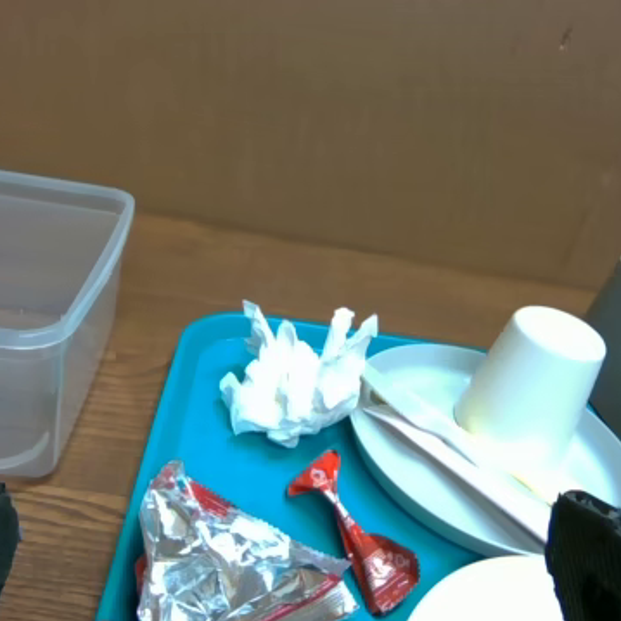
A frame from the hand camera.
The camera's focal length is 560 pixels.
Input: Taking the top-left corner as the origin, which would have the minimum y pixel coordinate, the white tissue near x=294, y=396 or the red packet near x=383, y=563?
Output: the white tissue
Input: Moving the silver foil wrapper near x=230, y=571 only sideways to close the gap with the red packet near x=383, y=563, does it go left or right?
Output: right
